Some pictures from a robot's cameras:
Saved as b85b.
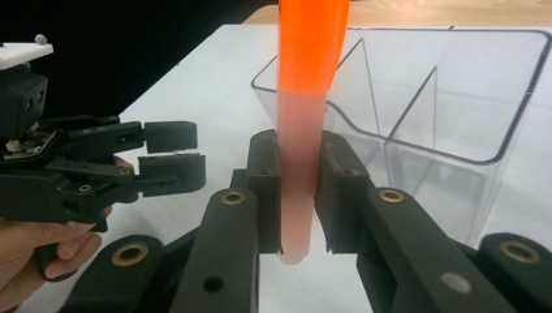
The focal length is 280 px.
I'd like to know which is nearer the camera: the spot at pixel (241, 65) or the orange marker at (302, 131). the orange marker at (302, 131)
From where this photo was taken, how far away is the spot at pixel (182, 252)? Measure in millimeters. 64 mm
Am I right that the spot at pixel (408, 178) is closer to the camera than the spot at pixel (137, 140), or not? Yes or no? yes
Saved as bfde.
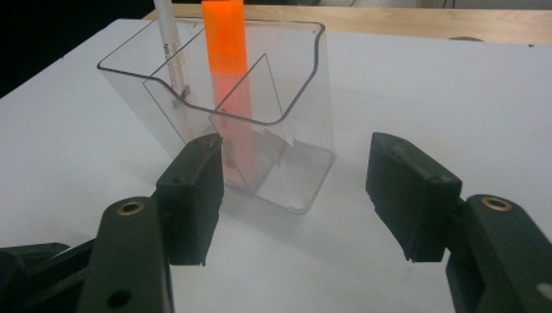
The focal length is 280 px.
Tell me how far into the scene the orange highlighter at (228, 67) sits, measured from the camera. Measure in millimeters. 167 mm
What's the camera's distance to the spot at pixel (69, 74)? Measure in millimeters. 413 mm
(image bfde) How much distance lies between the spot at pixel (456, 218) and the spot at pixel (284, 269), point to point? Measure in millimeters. 119 mm
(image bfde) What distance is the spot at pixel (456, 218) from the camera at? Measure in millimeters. 73 mm
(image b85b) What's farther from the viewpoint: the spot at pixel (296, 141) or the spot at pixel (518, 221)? the spot at pixel (518, 221)
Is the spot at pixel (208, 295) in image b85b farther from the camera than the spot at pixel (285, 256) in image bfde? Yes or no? no
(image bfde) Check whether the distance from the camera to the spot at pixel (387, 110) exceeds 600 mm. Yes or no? no
